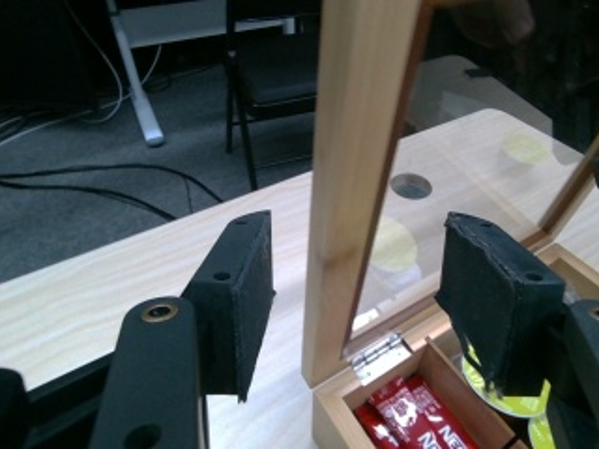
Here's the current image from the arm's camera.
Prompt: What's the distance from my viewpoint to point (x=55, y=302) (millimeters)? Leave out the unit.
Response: 371

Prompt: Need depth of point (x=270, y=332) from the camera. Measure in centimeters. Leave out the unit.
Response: 34.5

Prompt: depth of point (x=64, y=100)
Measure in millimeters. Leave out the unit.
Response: 1629

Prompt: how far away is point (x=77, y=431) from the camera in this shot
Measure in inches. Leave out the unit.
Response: 2.4

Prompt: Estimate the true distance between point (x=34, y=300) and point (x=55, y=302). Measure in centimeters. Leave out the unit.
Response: 1.9

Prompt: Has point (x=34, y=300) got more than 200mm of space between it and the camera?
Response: Yes.

